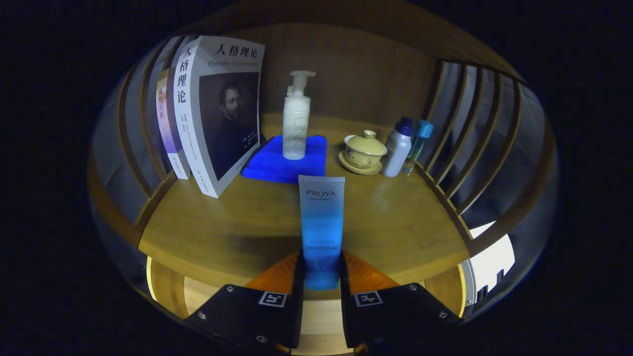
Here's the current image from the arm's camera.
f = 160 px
<question>Checking: how far is pixel (417, 96) from the lidded cup at (364, 151)? Use a full sentence. If it isn't there, say "unknown".</question>
<answer>A straight line from pixel (417, 96) to the lidded cup at (364, 151) would be 240 mm long.</answer>
<question>What's the z-distance of the pump bottle from the camera? Use a full sentence. If it isn't there, say "unknown".</question>
<answer>The depth of the pump bottle is 225 mm.</answer>
<question>Camera distance of the blue cloth? Use a full sentence. If it isn't there, say "unknown".</question>
<answer>From the lens, the blue cloth is about 248 mm away.</answer>
